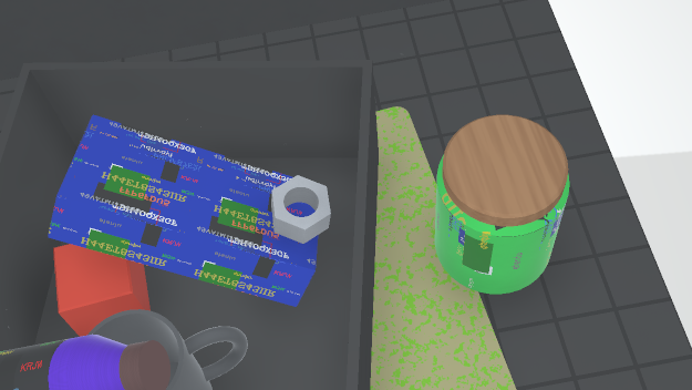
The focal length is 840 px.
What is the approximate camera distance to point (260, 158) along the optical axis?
70.6 cm

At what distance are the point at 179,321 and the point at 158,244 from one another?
92 millimetres

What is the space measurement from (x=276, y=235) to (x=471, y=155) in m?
0.145

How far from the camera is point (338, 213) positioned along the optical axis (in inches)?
26.51

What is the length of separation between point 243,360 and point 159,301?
0.083m

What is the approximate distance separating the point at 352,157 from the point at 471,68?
0.140 metres

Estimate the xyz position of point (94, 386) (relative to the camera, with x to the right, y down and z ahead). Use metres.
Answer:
(-0.137, 0.104, 0.461)

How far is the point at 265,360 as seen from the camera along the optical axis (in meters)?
0.614

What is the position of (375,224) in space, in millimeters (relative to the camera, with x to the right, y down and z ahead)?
(23, 23, 664)

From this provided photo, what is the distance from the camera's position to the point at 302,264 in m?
0.579

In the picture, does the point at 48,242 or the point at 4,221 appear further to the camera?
the point at 48,242

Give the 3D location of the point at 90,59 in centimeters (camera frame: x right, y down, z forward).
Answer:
(-36.9, -19.6, 120.9)

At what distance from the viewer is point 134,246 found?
1.864 feet

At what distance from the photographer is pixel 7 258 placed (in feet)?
1.934

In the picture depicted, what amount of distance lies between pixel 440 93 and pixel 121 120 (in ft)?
0.886

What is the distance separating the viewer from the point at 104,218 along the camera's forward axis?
552 millimetres

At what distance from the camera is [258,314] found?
63.3cm

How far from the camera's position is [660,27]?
5.967 feet

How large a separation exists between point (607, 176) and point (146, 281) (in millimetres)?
374
